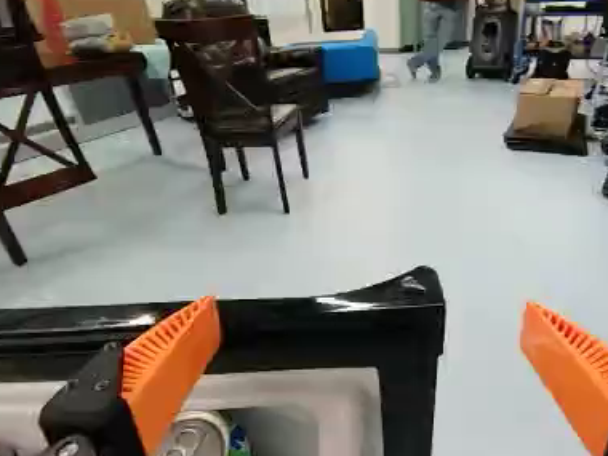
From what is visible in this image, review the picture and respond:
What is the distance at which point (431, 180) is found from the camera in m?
2.133

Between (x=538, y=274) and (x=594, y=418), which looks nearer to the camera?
(x=594, y=418)

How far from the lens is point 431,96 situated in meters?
3.845

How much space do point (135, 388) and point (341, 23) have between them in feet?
27.347

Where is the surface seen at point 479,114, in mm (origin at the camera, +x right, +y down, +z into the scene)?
(1537, -1003, 3121)

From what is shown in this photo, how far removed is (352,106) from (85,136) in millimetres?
2380

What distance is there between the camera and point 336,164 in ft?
8.266

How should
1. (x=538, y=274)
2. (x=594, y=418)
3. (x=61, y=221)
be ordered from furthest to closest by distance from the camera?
(x=61, y=221) → (x=538, y=274) → (x=594, y=418)

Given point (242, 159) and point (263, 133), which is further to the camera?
point (242, 159)

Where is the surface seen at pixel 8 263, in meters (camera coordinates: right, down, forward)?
(-1.296, 0.155, 1.973)

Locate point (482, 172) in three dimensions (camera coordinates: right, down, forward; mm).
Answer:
(1071, -338, 2138)

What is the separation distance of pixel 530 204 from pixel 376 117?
74.39 inches

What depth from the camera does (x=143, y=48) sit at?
6.922 ft

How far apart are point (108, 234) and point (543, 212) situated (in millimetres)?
2129

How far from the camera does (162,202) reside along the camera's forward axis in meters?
2.333

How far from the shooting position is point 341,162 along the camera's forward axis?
2534mm

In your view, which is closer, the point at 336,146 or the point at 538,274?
the point at 538,274

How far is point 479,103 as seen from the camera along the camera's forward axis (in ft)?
11.282

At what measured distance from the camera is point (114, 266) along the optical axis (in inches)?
71.70

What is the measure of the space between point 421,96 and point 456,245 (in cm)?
282.4

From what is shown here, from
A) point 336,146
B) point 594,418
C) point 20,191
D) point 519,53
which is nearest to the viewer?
point 594,418

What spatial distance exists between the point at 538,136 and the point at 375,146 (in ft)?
3.705

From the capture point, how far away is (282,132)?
1.985 metres
